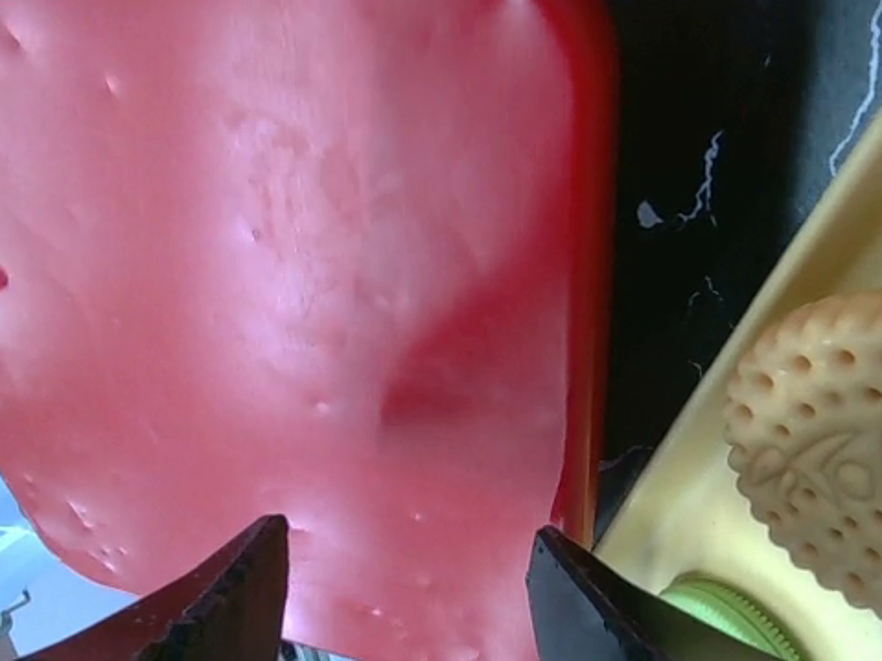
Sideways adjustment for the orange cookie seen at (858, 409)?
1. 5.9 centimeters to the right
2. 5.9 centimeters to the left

1

